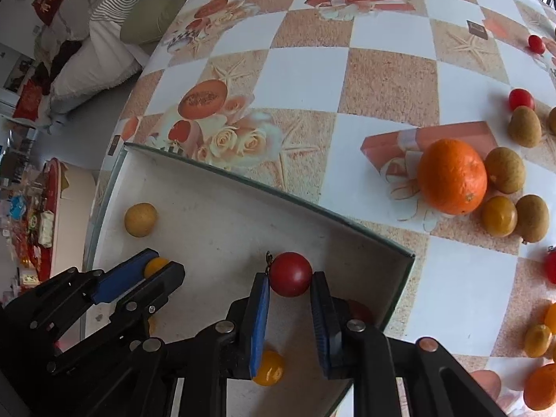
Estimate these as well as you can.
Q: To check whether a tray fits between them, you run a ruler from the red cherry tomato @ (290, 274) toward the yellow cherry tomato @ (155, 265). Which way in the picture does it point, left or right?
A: left
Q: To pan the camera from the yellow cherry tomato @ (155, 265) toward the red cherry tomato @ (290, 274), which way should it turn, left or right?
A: right
